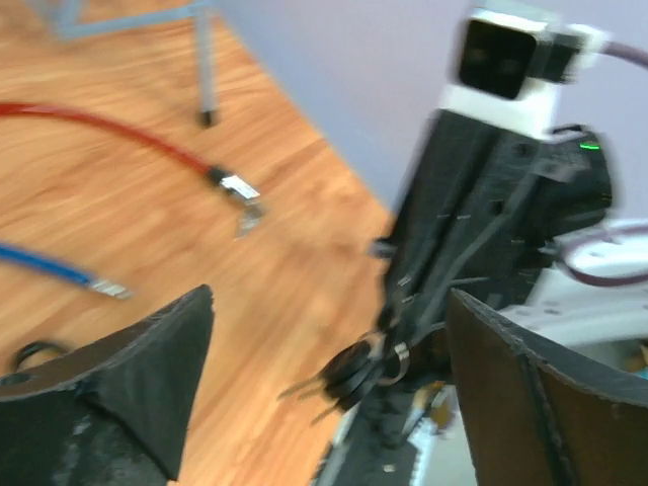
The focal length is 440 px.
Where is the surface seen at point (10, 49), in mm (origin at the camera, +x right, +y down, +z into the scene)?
(-313, -194, 441)

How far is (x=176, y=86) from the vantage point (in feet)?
1.86

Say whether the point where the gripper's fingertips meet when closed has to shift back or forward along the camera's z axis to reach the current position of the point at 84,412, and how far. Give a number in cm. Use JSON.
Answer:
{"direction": "back", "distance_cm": 7.8}

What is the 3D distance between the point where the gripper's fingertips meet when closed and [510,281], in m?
0.13

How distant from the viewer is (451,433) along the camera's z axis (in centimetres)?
57.7

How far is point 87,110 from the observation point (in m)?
0.46

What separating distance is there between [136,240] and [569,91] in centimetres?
59.3

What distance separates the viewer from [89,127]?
45.4cm

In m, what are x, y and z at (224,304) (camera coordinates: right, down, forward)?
(-0.103, 0.063, 0.456)

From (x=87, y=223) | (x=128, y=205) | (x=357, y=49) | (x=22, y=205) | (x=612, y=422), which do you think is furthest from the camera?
(x=357, y=49)

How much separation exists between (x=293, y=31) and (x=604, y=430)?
2.508 ft

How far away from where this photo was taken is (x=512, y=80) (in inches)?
8.89

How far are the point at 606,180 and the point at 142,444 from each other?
291mm

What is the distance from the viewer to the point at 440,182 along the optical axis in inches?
8.42

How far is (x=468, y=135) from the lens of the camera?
0.22 metres

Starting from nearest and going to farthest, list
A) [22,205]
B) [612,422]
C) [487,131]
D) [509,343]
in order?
[612,422] → [509,343] → [487,131] → [22,205]

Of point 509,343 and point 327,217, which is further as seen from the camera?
point 327,217

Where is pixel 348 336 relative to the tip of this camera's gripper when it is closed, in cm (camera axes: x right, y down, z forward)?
(2.9, 9.8, 39.8)

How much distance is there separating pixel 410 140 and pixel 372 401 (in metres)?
0.43

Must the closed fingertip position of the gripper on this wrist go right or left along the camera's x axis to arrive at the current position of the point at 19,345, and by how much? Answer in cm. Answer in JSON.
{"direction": "left", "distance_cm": 22.8}

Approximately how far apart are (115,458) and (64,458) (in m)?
0.02

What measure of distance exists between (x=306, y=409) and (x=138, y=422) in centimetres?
39.1

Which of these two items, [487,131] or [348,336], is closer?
[487,131]

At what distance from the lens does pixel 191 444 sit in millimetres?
369

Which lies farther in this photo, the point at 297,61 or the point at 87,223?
the point at 297,61

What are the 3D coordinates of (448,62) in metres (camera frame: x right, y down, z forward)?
(0.186, -0.271, 0.651)

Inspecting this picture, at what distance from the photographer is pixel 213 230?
49.3cm
